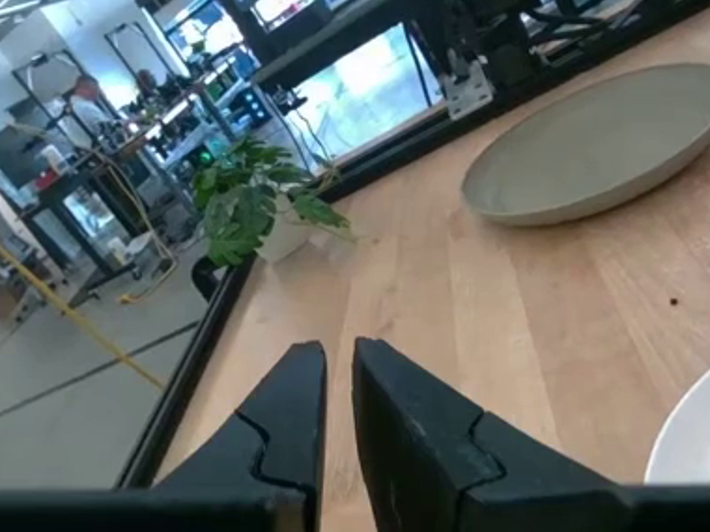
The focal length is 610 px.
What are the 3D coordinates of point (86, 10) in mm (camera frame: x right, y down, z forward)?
(-1861, -1782, 3940)

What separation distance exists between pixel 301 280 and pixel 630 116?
0.31 metres

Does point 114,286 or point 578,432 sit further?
point 114,286

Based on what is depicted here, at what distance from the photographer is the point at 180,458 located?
1.468ft

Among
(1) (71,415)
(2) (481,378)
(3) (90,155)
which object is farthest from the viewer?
(3) (90,155)

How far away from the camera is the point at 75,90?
3.65 metres

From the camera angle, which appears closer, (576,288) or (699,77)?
(576,288)

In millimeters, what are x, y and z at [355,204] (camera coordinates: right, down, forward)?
(-1, -68, 674)

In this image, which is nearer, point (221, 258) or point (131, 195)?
point (221, 258)

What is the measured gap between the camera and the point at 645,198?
404mm

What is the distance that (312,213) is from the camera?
598 mm

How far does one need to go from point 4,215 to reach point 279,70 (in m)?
3.46

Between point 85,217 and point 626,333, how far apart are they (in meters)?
3.72

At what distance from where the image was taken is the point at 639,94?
495mm

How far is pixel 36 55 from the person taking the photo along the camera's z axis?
386.2 centimetres

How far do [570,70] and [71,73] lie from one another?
3940 mm

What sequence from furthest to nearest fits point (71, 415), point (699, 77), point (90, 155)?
point (90, 155) > point (71, 415) > point (699, 77)

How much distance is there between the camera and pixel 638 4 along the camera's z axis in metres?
0.62

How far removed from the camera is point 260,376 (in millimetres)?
482

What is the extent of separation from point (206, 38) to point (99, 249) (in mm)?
1577

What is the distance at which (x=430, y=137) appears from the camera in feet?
2.23

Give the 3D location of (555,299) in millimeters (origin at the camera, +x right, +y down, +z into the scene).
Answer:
(115, 19, 372)

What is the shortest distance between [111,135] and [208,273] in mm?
3371
